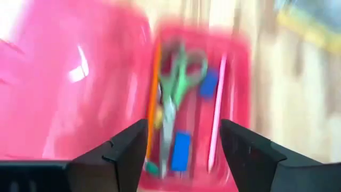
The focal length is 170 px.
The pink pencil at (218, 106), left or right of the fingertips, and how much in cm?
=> 5.7 cm right
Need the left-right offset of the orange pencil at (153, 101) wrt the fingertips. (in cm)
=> 3.5 cm left
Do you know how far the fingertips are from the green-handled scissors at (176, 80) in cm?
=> approximately 14.7 cm
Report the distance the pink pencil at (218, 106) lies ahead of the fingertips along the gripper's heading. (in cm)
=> approximately 13.6 cm
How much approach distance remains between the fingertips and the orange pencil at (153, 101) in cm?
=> approximately 12.5 cm
